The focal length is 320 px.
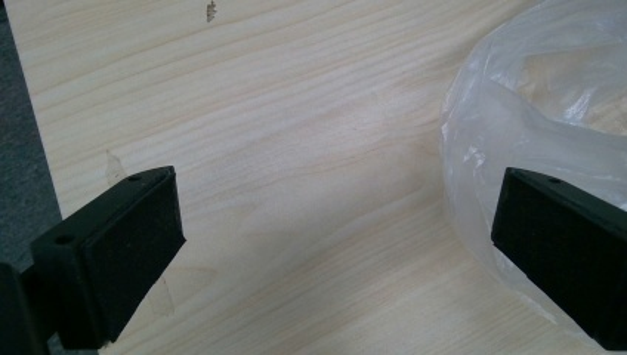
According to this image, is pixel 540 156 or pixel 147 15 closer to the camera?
pixel 540 156

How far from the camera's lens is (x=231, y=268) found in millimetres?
154

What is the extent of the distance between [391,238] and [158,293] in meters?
0.114

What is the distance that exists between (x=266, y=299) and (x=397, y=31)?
0.170 metres

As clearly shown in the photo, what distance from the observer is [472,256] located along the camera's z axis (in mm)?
160

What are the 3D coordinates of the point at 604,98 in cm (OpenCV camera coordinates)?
(16.6, -4.5, 18.2)

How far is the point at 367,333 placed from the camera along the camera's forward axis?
0.148 m

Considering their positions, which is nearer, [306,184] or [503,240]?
[503,240]

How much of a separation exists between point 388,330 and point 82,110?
7.73 inches

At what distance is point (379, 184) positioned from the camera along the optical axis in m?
0.168

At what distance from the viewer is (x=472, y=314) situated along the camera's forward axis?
152 millimetres

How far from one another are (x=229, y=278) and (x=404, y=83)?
0.467 feet

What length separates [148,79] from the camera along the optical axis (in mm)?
181

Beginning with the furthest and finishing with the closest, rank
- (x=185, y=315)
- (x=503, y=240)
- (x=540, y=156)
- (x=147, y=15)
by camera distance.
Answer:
(x=147, y=15) → (x=540, y=156) → (x=185, y=315) → (x=503, y=240)

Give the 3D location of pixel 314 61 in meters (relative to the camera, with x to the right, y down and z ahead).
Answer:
(0.000, -0.068, 0.188)

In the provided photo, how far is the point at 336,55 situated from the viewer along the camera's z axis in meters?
0.190

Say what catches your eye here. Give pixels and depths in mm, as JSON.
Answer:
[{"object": "plastic bag", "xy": [539, 126], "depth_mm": 173}]

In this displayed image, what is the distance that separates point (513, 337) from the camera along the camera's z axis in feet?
0.492
